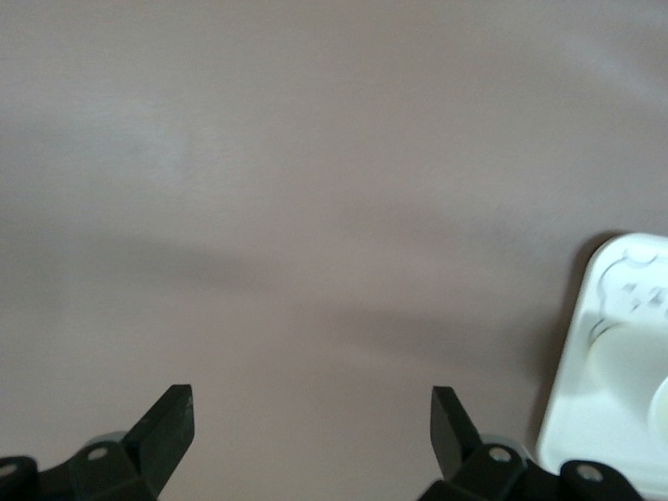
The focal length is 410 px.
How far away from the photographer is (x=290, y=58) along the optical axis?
0.989ft

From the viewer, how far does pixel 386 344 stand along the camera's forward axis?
337 millimetres

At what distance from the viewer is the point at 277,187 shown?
0.32m

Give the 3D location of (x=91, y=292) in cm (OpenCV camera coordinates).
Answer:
(-20.0, 3.1, 32.6)

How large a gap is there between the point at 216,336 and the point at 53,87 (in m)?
0.23

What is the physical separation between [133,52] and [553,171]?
33.5 cm

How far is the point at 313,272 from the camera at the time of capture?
1.071 feet

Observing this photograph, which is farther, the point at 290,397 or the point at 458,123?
the point at 290,397

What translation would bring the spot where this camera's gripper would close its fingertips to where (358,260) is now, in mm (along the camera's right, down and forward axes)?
(27, -58, 161)

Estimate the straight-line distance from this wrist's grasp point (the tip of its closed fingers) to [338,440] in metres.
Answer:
0.21

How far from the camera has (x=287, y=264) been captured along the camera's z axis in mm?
325

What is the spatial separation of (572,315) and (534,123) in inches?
6.31

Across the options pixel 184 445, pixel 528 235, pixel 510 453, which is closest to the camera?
pixel 510 453

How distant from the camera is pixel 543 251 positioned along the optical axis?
0.33 metres

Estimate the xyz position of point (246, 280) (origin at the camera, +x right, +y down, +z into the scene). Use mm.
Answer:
(-73, 20, 327)

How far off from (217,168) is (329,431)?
23.8 centimetres

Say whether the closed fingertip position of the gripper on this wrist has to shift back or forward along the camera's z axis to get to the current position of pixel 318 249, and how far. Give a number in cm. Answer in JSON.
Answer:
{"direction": "forward", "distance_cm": 16.0}

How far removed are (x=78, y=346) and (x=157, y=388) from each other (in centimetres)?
7.3

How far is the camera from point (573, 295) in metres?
0.33

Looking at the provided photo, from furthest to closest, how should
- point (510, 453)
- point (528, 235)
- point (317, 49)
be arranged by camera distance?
1. point (528, 235)
2. point (317, 49)
3. point (510, 453)

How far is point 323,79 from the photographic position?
11.97 inches

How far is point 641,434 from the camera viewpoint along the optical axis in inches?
13.78

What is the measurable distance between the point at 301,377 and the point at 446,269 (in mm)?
150

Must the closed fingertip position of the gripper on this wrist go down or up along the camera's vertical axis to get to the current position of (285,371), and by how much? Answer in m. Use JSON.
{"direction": "down", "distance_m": 0.035}

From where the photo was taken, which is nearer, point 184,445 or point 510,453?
point 510,453

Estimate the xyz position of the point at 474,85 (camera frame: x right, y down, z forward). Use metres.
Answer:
(0.104, -0.129, 0.306)
